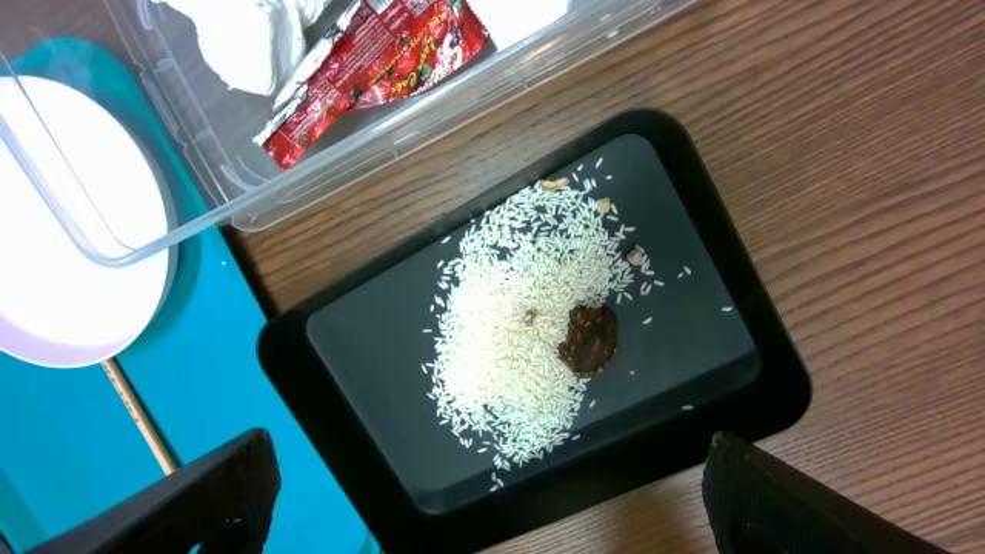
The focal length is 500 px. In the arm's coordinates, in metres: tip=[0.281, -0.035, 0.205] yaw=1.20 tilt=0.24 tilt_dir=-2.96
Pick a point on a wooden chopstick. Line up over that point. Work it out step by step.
Wooden chopstick: at (111, 367)
Where the gripper would land: (534, 254)
Offset right in the picture ~ -0.306 m
Offset up in the picture ~ -0.094 m
Picture right, in the arm's axes = (cos(yaw), sin(yaw)) = (cos(1.20), sin(1.20)) = (0.362, 0.932)
Picture up, in the arm's axes = (-sin(yaw), cos(yaw)) = (-0.932, 0.362)
Move = offset right * picture right + offset up * picture up = -0.306 * (0.362, 0.932) + (-0.094) * (-0.932, 0.362) = (-0.023, -0.319) m
New position = tip + move = (0.281, -0.035) + (-0.023, -0.319) = (0.258, -0.354) m
Distance to move = sqrt((-0.023)**2 + (-0.319)**2) = 0.320 m
Lined up to begin with (within 0.02 m)? 0.320 >= 0.02, so no
